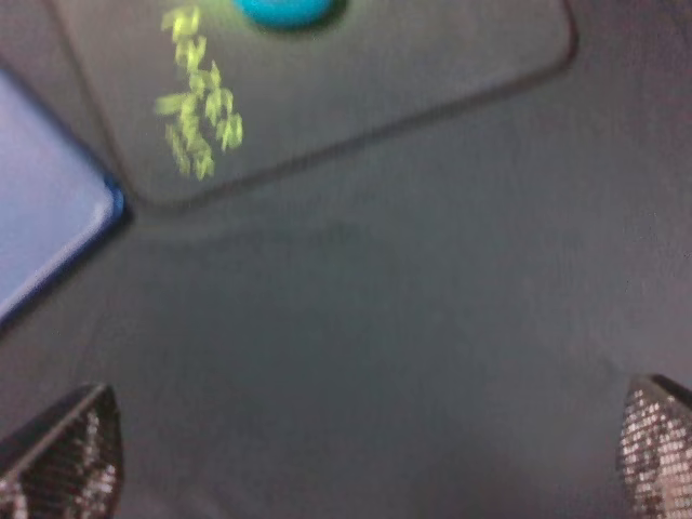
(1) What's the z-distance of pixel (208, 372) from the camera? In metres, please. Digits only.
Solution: 0.350
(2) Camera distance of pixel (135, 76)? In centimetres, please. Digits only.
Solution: 33.5
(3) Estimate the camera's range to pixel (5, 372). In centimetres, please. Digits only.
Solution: 34.8
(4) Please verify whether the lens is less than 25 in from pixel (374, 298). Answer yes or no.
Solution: yes
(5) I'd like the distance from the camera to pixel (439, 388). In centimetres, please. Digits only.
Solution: 35.4
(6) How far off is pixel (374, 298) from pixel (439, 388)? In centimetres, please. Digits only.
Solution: 6.0
